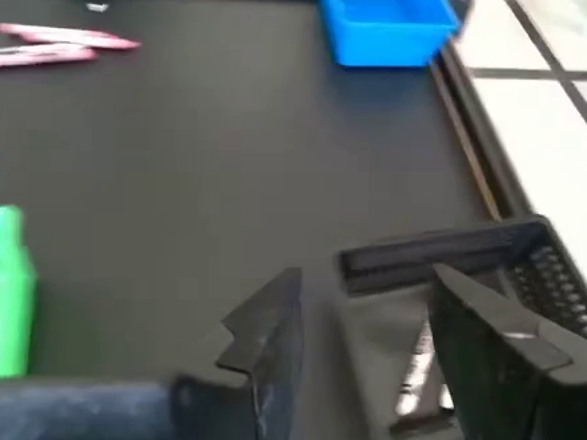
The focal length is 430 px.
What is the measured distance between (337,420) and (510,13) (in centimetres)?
229.4

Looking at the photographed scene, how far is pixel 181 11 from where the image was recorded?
1.461ft

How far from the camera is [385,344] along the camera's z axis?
0.881 ft

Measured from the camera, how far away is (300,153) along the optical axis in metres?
0.355

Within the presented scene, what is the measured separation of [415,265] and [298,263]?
3.11 inches

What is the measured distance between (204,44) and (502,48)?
1817mm

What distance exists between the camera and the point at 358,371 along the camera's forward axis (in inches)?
10.13

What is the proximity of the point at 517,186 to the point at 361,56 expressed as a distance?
0.188 meters

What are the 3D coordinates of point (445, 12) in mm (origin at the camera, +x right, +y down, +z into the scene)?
(144, -196, 398)

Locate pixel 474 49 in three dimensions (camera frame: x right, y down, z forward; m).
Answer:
(0.775, -0.728, 1.795)

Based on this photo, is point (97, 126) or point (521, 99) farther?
point (521, 99)

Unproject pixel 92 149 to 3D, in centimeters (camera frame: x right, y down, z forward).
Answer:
(-15.1, -5.3, 34.0)

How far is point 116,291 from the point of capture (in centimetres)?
28.1

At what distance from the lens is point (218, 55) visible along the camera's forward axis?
0.413 meters

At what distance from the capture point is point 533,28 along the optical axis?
1.946 m

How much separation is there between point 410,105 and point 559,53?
75.45 inches

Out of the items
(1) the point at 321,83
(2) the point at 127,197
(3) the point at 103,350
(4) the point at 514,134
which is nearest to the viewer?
(3) the point at 103,350

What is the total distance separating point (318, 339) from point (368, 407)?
50mm

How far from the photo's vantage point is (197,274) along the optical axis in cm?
29.1

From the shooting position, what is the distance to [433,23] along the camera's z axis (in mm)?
416

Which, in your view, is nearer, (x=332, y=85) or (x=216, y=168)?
(x=216, y=168)

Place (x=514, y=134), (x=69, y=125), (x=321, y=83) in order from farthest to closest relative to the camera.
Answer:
1. (x=514, y=134)
2. (x=321, y=83)
3. (x=69, y=125)
